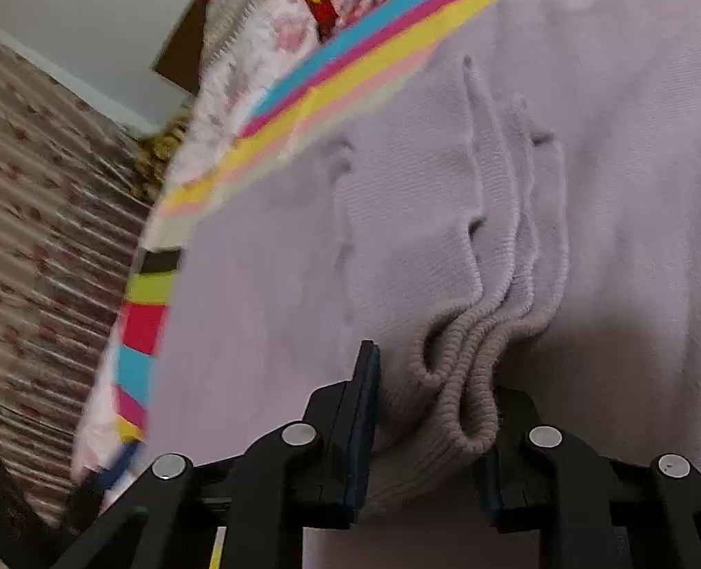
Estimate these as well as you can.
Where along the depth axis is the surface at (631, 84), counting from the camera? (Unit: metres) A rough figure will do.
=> 0.12
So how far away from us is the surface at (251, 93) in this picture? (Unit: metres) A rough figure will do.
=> 1.07
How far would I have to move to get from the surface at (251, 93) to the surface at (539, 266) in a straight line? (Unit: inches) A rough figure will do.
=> 44
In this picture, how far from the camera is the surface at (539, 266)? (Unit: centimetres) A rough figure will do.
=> 12
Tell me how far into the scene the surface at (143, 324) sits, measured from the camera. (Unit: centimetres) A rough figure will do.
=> 56
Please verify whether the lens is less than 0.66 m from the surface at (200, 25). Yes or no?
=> no
